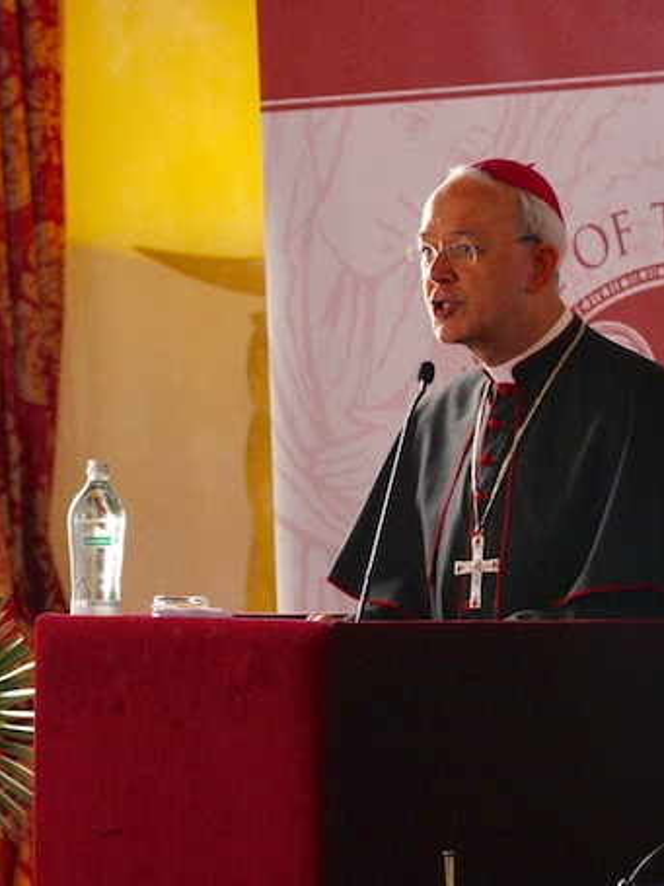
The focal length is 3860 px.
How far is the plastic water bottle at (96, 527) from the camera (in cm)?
896.9
